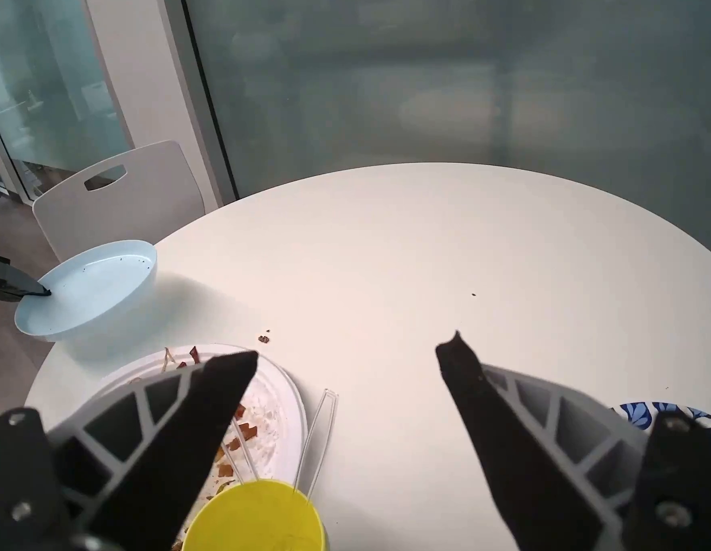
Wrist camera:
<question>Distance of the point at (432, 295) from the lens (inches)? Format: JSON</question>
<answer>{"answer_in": 18.8}</answer>
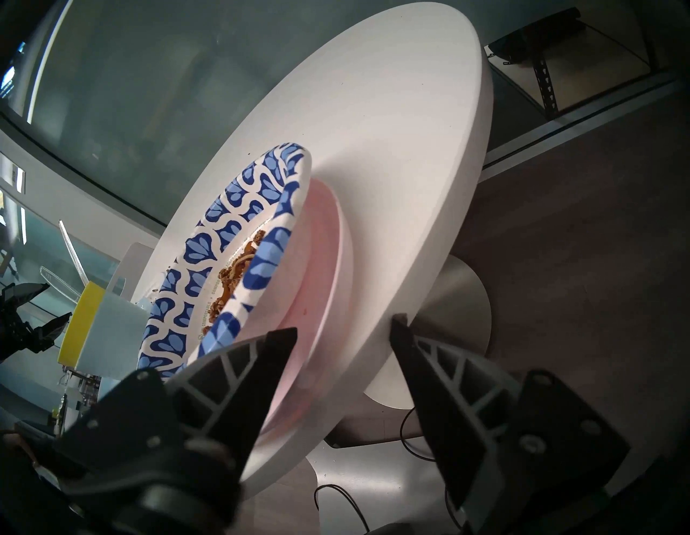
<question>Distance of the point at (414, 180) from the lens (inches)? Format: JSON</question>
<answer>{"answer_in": 5.4}</answer>
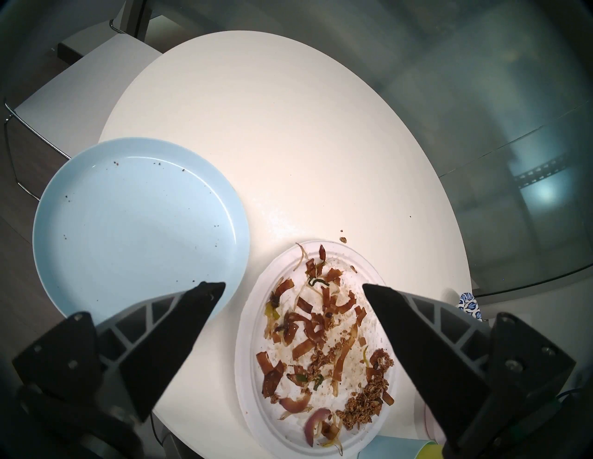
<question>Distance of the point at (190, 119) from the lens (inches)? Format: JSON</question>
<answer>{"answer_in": 10.2}</answer>
